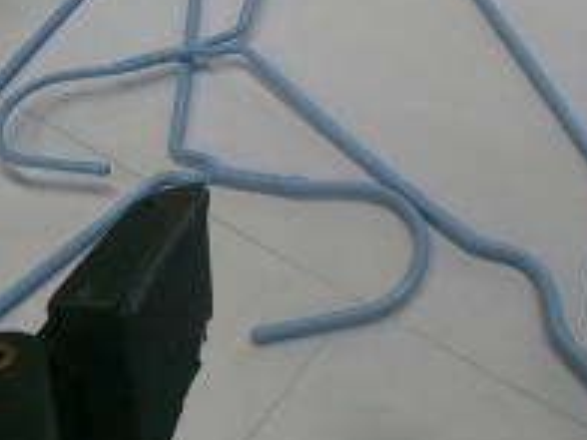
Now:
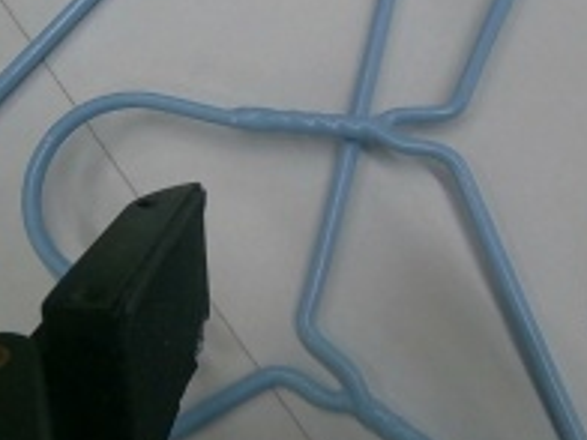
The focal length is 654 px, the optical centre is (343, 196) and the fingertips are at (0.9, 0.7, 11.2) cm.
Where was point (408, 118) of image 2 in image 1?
[217, 39]
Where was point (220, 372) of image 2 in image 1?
[124, 190]
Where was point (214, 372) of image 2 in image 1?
[118, 190]
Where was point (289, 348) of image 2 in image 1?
[164, 165]
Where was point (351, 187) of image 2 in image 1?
[191, 84]
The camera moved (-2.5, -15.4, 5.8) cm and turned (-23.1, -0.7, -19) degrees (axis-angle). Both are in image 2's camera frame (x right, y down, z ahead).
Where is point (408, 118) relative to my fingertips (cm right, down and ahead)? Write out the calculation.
In image 1: (217, 39)
Lens distortion: small
Without the rotation = (217, 39) rotated by (23.1, 0.7, 19) degrees = (319, -326)
Parallax in y = -326 - 118 = -444 px
Pixels from centre = -326 - 196 = -522 px
Depth = (focal length · move down - pixels from centre · move ahead) / parallax = (654 · (-15.4) - (-522) · 5.8) / (-444) = (-10071.6 - (-3027.6)) / (-444) = -7044 / (-444) = 15.9 cm
Right of the camera = (x - centre x) · depth / focal length = (408 - 343) · 15.9 / 654 = 1.6 cm
Down from the camera = (y - centre y) · depth / focal length = (118 - 196) · 15.9 / 654 = -1.9 cm
From the fingertips = (right, down, depth) - fingertips = (1.6, -1.9, 15.9) - (0.9, 0.7, 11.2) = (0.7, -2.6, 4.7) cm
Between the fingers? no
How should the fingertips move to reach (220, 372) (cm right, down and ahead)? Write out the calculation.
In image 1: (124, 190)
Lens distortion: small
Without the rotation = (124, 190) rotated by (23.1, 0.7, 19) degrees = (171, -166)
Parallax in y = -166 - 372 = -538 px
Pixels from centre = -166 - 196 = -362 px
Depth = (focal length · move down - pixels from centre · move ahead) / parallax = (654 · (-15.4) - (-362) · 5.8) / (-538) = (-10071.6 - (-2099.6)) / (-538) = -7972 / (-538) = 14.8 cm
Right of the camera = (x - centre x) · depth / focal length = (220 - 343) · 14.8 / 654 = -2.8 cm
Down from the camera = (y - centre y) · depth / focal length = (372 - 196) · 14.8 / 654 = 4.0 cm
From the fingertips = (right, down, depth) - fingertips = (-2.8, 4.0, 14.8) - (0.9, 0.7, 11.2) = (-3.7, 3.3, 3.6) cm
Between the fingers? no
